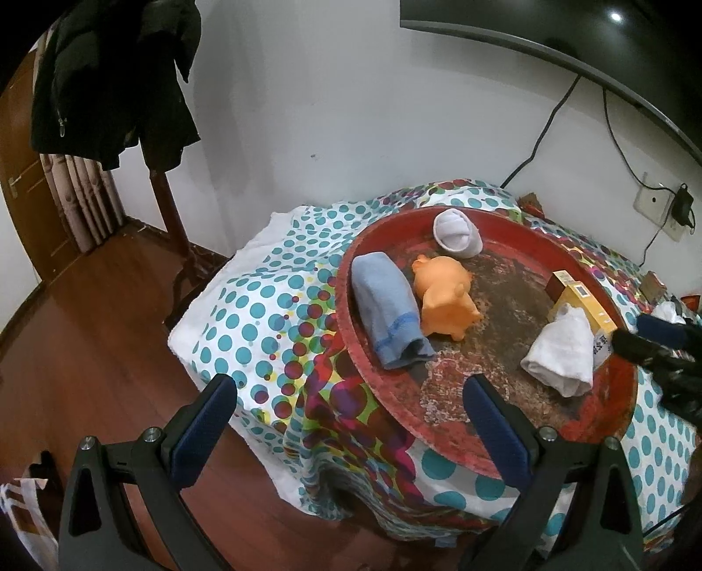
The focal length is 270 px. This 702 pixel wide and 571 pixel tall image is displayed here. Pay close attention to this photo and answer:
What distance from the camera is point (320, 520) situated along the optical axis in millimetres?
535

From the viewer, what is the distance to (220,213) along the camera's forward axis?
95.1 centimetres

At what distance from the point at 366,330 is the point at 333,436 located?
112mm

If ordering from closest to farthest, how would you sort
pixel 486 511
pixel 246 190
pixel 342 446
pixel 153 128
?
pixel 486 511, pixel 342 446, pixel 153 128, pixel 246 190

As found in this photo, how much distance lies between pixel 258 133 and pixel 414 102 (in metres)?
0.45

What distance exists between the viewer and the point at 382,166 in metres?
0.55

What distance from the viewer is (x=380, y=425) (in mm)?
172

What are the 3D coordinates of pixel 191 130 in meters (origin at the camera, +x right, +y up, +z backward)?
(-0.461, 0.489, -0.577)

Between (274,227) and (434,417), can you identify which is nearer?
(434,417)

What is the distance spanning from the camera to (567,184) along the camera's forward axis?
360mm

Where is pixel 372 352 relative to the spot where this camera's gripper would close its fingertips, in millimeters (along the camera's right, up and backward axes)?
(18, -8, -79)

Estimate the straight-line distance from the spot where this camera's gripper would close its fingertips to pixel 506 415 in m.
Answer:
0.08

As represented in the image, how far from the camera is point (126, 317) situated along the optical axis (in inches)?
39.60

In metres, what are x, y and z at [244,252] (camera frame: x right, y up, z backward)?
(-0.229, 0.098, -0.549)

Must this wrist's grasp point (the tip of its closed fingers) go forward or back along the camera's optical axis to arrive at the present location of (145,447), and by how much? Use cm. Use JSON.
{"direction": "back", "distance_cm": 7.7}

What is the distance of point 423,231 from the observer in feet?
1.08

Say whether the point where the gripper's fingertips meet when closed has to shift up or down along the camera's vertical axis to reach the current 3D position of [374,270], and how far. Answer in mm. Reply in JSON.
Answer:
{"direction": "up", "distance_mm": 56}

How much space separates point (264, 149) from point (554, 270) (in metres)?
0.75

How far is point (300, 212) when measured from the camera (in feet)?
2.21

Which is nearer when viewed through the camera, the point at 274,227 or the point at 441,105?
the point at 441,105

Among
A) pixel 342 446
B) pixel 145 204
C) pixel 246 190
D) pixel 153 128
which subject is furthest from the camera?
pixel 145 204

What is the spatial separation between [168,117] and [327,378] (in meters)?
0.72

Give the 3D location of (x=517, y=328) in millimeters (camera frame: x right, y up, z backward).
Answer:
(166, -30, -231)

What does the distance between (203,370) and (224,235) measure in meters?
0.83

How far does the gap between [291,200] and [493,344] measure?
27.09 inches

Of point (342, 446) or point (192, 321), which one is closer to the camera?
point (342, 446)

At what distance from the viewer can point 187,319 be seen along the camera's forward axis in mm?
414
